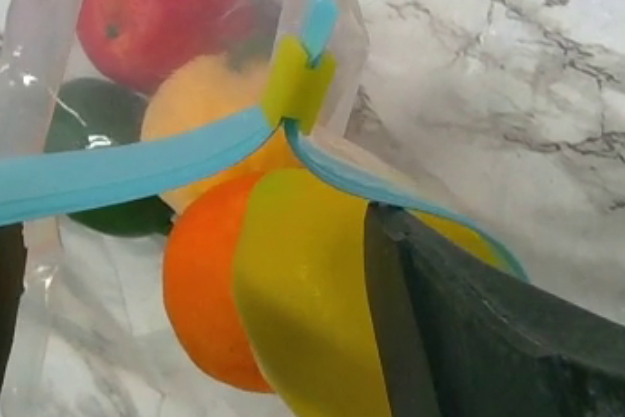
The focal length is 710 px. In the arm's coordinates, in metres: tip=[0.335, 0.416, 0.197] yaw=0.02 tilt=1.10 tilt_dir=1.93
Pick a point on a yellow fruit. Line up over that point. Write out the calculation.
Yellow fruit: pixel (319, 327)
Spot straight below the gripper: (266, 224)
Gap right in the image ~ 0.015 m
Gap up in the image ~ -0.023 m
Image right, in the arm's axes = (cos(yaw), sin(yaw)) = (cos(0.02), sin(0.02)) = (1.000, 0.020)
Image up, in the arm's axes = (-sin(yaw), cos(yaw)) = (-0.020, 1.000)
Move = gap right * image right + gap up * image up = 0.015 * (1.000, 0.020) + (-0.023) * (-0.020, 1.000) = (0.015, -0.023) m
Goal = tip + move = (0.335, 0.416) + (0.015, -0.023) = (0.350, 0.393) m
Distance to move = sqrt(0.015**2 + (-0.023)**2) = 0.027 m
Lined up before moving (within 0.02 m)? 0.027 >= 0.02, so no
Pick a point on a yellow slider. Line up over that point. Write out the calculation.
Yellow slider: pixel (296, 82)
Spot straight below the gripper: (266, 224)
Gap right in the image ~ 0.027 m
Gap up in the image ~ 0.026 m
Image right, in the arm's axes = (cos(yaw), sin(yaw)) = (cos(0.02), sin(0.02)) = (1.000, 0.020)
Image up, in the arm's axes = (-sin(yaw), cos(yaw)) = (-0.020, 1.000)
Move = gap right * image right + gap up * image up = 0.027 * (1.000, 0.020) + 0.026 * (-0.020, 1.000) = (0.026, 0.027) m
Goal = tip + move = (0.335, 0.416) + (0.026, 0.027) = (0.361, 0.443) m
Distance to move = sqrt(0.026**2 + 0.027**2) = 0.037 m
Lined up before moving (within 0.02 m)? 0.037 >= 0.02, so no
